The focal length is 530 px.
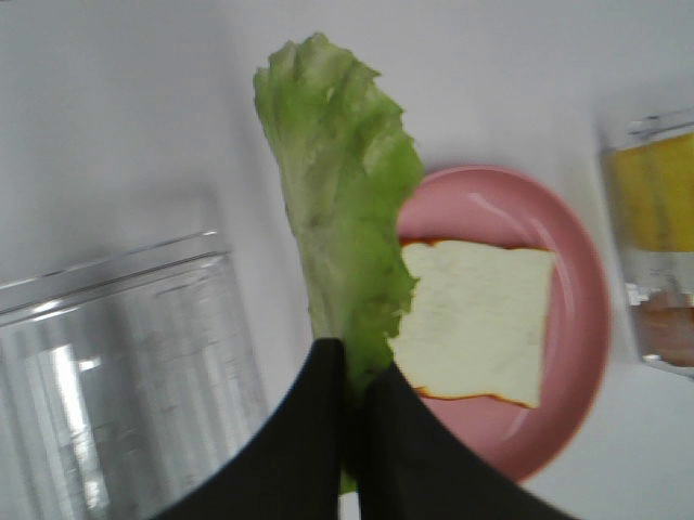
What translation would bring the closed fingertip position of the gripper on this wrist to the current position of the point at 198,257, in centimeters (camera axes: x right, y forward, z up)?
(-8.6, 19.4, 1.9)

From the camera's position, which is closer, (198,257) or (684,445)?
(198,257)

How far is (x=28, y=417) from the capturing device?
0.28 metres

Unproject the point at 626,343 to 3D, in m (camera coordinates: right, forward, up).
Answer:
(0.224, 0.431, -0.086)

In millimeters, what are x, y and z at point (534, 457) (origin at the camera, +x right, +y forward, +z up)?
(127, 362, -148)

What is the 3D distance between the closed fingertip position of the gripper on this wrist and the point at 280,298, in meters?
0.21

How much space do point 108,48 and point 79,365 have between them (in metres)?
0.18

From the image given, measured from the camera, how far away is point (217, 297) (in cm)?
31.7

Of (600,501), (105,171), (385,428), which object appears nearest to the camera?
(385,428)

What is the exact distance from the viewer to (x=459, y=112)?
38.7 centimetres

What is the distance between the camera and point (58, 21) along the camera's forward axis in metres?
0.30

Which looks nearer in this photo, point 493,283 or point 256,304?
point 256,304

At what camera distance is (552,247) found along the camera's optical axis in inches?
15.29

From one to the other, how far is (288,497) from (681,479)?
503 millimetres

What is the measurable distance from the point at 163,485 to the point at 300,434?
262 millimetres

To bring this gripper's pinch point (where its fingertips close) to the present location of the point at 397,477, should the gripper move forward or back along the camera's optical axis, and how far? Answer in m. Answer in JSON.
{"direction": "back", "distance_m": 0.053}

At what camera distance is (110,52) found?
307 millimetres

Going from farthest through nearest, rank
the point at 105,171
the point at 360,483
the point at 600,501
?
the point at 600,501, the point at 105,171, the point at 360,483

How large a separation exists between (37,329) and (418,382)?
0.710ft

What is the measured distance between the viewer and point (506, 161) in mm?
399

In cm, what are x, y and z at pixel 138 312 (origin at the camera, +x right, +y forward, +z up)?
(-11.6, 30.2, -4.3)

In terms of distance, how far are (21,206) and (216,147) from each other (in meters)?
0.11

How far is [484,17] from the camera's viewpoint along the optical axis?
15.73 inches

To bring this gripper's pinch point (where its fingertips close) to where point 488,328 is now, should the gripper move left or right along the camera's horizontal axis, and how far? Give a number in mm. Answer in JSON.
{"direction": "right", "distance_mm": 94}

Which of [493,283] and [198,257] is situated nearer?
[198,257]

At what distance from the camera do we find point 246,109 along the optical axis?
0.33m

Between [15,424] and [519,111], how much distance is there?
1.244ft
